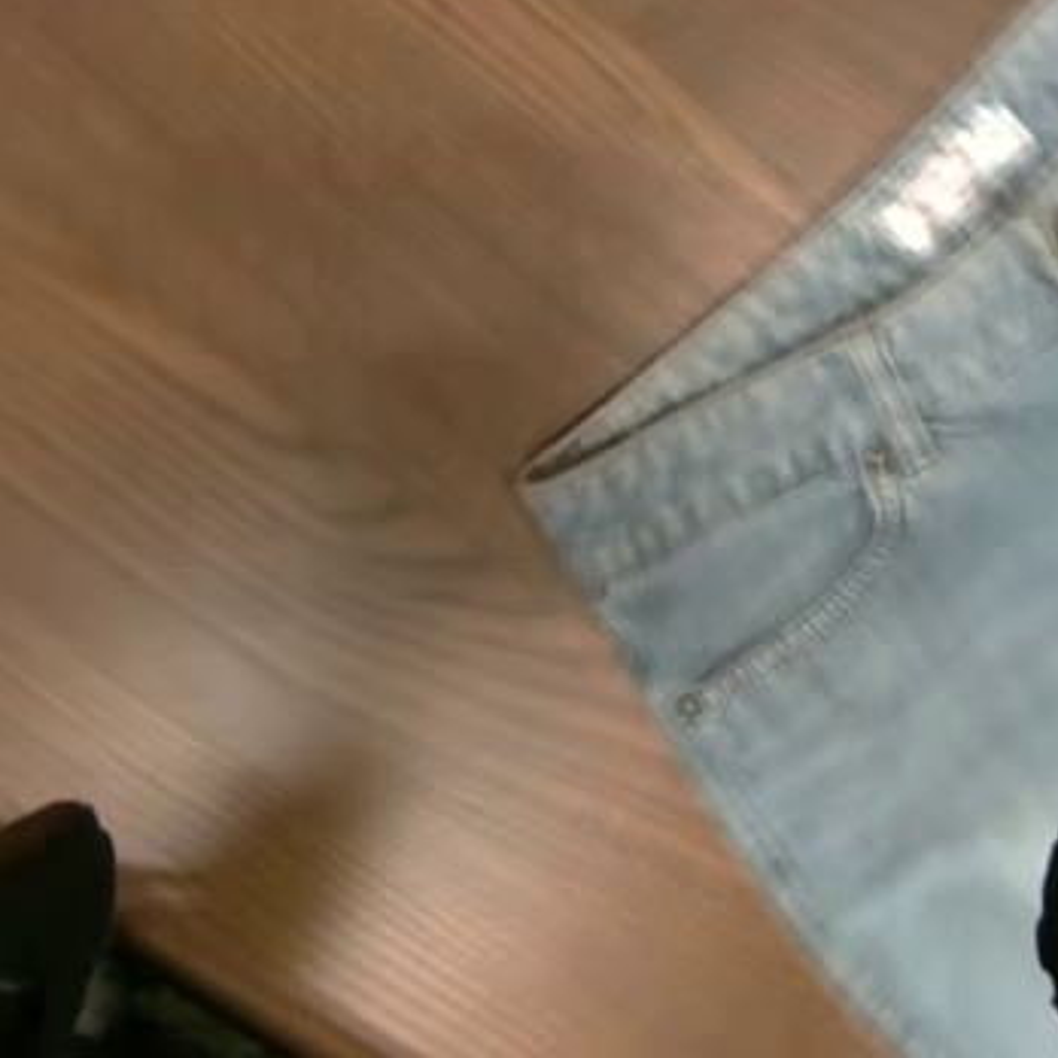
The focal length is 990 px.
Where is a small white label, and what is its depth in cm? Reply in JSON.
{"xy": [989, 144], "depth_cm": 31.6}
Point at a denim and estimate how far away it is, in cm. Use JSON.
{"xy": [1050, 524], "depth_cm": 34.0}
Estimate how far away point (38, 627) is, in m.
0.345
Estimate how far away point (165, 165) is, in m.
0.316
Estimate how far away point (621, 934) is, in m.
0.371
